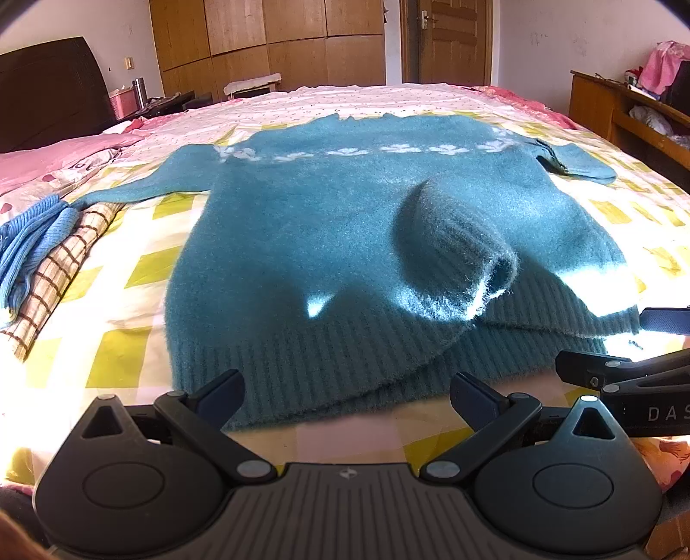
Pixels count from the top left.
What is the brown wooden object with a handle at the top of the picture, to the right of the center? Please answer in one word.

Door

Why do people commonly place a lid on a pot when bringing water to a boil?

A lid retains heat, so the water boils sooner.

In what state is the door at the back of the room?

It appears shut.

Depth reading at pixel (401, 238) in centimeters?

22.7

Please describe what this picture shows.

A black gripper is positioned before a bed on which a teal knitted garment is spread over a yellow and white checked cover, with wooden furniture and a door in the background.

